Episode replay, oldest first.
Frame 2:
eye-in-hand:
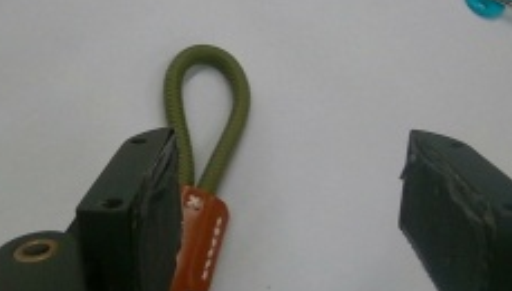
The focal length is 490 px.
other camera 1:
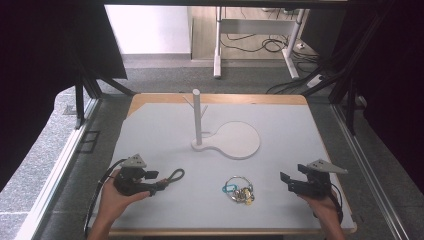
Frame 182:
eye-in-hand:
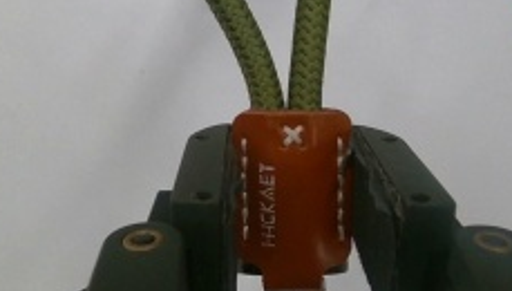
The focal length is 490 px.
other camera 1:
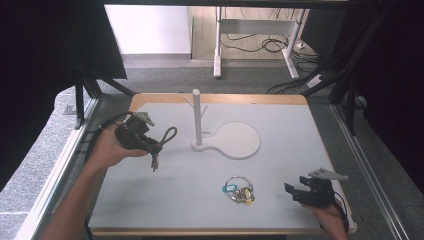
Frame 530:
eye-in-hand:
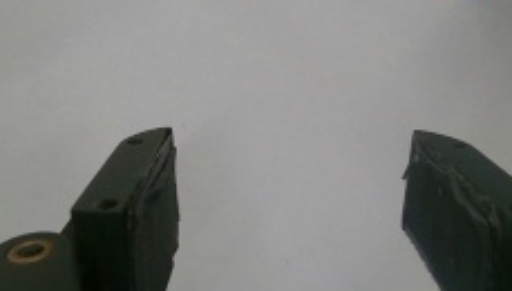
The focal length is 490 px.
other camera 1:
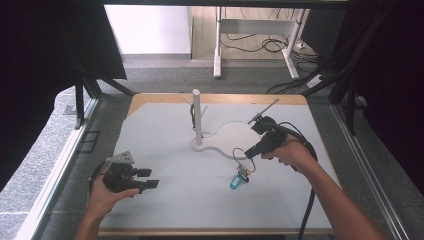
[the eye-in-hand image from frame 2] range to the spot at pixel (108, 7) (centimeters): 20.2
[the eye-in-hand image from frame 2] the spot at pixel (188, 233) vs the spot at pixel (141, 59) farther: spot at pixel (141, 59)
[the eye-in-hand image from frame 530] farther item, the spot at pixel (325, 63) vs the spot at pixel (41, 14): spot at pixel (325, 63)
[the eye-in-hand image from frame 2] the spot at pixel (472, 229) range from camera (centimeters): 8.2
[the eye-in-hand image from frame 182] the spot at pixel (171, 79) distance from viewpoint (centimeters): 26.0
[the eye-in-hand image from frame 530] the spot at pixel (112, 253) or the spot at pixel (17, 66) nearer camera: spot at pixel (112, 253)
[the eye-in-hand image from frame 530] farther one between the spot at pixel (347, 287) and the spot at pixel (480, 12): spot at pixel (480, 12)
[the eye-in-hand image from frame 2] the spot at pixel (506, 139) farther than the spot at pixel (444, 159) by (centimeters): 11.8
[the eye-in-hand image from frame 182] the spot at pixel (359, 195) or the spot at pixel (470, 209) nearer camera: spot at pixel (359, 195)
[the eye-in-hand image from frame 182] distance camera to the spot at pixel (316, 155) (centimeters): 9.2
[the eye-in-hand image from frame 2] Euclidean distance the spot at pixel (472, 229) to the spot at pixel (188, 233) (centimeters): 9.6
